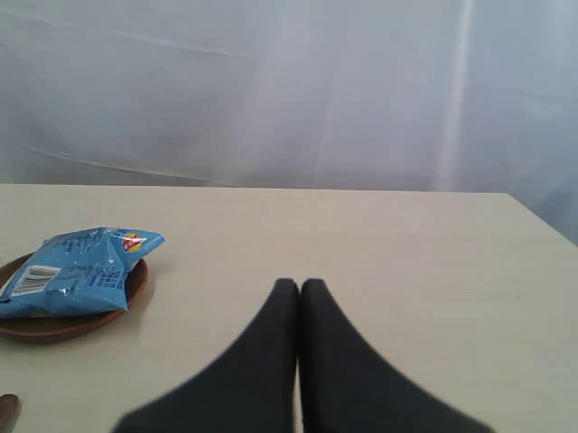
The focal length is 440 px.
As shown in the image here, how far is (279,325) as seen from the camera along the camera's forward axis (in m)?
0.089

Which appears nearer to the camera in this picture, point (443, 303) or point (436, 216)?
point (443, 303)

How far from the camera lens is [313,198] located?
0.681 metres

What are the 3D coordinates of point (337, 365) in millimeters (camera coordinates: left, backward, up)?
(-8, -75, -28)

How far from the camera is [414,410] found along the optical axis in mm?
60

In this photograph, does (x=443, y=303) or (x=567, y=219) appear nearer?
(x=443, y=303)

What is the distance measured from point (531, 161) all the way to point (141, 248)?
0.887 metres

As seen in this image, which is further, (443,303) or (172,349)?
(443,303)

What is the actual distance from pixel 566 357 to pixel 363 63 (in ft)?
2.133

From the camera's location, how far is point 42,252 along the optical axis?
431 millimetres

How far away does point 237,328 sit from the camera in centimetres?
41.1

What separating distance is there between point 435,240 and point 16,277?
47.2cm

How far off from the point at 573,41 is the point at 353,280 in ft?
2.459

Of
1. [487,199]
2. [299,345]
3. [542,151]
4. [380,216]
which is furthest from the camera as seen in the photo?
[542,151]

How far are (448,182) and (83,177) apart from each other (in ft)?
2.663

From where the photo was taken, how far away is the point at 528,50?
894 millimetres

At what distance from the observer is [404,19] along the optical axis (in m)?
0.860

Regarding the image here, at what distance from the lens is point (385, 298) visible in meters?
0.465

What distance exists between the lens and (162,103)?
91.9 cm

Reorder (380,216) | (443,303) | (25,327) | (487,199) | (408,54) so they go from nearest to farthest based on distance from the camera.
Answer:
(25,327) → (443,303) → (380,216) → (487,199) → (408,54)

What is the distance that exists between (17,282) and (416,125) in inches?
31.26

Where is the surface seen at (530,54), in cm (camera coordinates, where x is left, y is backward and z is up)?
(-48.3, -89.6, 28.7)

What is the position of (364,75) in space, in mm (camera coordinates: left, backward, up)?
(-155, -905, 250)
